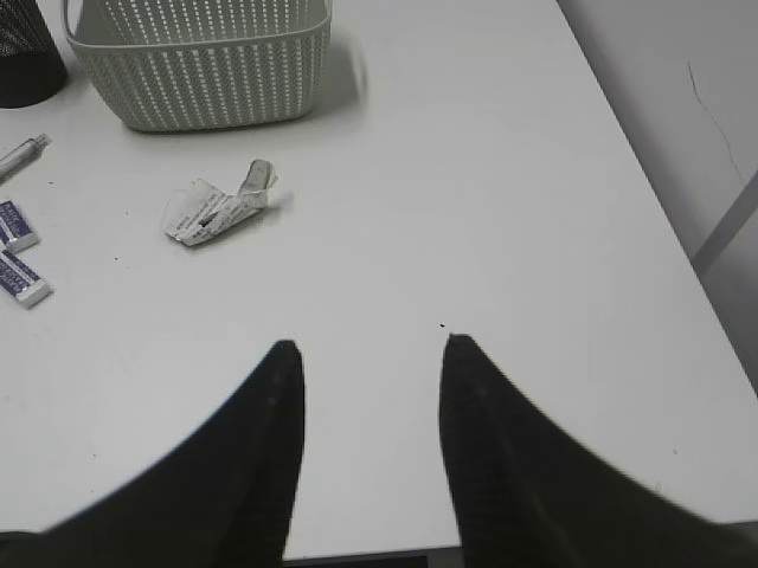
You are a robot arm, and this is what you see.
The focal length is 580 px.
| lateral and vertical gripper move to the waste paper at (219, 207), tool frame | 4.3 inches to the left, 2.7 inches down |
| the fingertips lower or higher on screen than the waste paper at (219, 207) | lower |
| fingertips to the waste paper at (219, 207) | 13.3 inches |
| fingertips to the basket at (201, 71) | 15.7 inches |
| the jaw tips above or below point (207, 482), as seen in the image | above |
